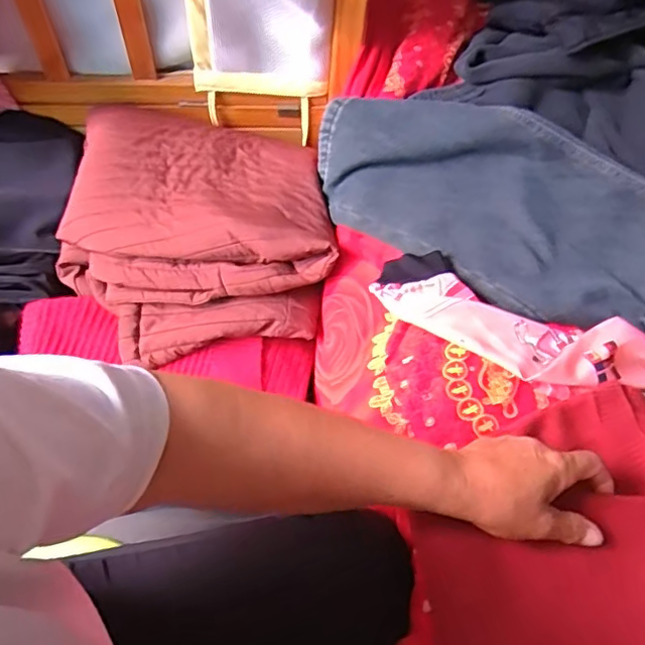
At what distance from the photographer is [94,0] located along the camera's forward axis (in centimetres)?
64.1

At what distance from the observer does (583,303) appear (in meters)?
0.566

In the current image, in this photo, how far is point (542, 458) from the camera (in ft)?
1.321

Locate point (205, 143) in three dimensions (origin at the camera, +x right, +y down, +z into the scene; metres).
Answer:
(-0.139, -0.212, 0.678)

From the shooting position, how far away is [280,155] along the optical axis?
69.4 cm

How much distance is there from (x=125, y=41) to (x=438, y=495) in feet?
2.136

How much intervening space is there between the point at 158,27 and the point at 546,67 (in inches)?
17.62

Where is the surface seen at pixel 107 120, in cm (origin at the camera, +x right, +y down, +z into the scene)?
(-25.8, -24.3, 68.7)

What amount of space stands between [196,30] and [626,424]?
1.980 feet

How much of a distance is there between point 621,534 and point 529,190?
358mm

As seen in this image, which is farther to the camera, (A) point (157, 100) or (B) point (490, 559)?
(A) point (157, 100)

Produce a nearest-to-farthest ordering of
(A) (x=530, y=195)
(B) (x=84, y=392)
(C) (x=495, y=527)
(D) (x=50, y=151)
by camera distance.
(B) (x=84, y=392)
(C) (x=495, y=527)
(A) (x=530, y=195)
(D) (x=50, y=151)

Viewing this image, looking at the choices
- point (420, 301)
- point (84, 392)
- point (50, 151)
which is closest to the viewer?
point (84, 392)

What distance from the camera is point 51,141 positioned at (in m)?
0.721

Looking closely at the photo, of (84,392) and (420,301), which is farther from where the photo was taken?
(420,301)

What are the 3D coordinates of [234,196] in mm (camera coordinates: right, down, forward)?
(-97, -140, 632)

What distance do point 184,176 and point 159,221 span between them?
3.01 inches

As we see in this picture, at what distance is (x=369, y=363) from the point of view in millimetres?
565

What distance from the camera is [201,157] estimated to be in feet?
2.182

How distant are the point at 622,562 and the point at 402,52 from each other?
1.933ft

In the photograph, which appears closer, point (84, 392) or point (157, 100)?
point (84, 392)

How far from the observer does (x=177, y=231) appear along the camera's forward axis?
0.585 m

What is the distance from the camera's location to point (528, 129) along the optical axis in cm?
61.9
